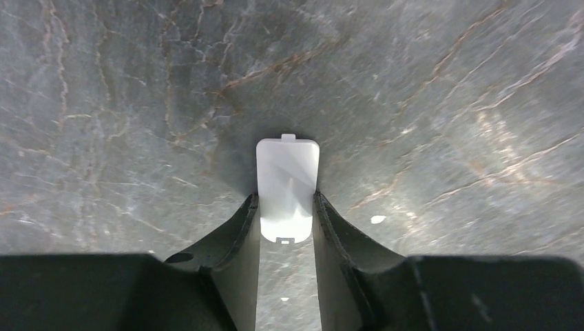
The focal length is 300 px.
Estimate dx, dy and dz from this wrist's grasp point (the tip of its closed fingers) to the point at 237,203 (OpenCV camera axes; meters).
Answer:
(-0.026, 0.002, 0.006)

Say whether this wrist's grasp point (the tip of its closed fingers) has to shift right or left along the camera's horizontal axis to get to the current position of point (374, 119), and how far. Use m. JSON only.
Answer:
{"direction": "right", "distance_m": 0.037}

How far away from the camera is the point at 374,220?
162 millimetres

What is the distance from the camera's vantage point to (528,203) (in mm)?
153

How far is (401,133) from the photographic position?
0.13 m

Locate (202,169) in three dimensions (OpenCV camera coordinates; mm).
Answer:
(-42, 2, 142)

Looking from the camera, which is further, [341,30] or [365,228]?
[365,228]

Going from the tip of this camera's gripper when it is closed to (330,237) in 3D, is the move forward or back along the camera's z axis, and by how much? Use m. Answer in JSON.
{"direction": "back", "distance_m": 0.060}

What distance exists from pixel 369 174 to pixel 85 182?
141mm

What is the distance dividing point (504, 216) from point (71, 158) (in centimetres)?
22.2

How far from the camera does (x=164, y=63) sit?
0.11 metres

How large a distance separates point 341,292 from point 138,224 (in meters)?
0.14

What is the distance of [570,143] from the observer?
131 millimetres

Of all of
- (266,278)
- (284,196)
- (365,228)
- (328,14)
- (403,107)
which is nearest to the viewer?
(328,14)

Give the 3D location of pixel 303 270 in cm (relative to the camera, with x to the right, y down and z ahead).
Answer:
(0.8, 6.7, 19.1)

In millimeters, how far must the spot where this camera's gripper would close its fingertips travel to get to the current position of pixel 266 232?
22

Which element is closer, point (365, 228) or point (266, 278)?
point (365, 228)

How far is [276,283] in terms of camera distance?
0.657 ft

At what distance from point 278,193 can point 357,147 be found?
4.3cm

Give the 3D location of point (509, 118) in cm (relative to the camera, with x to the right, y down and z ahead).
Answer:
(9.2, -2.0, 12.4)

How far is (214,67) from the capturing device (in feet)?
0.37

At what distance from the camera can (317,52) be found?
0.11 meters

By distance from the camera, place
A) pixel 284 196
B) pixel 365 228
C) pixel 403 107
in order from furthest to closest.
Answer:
pixel 365 228 → pixel 284 196 → pixel 403 107

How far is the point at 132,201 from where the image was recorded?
0.16 m

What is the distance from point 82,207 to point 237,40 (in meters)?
0.13

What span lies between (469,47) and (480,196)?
0.08m
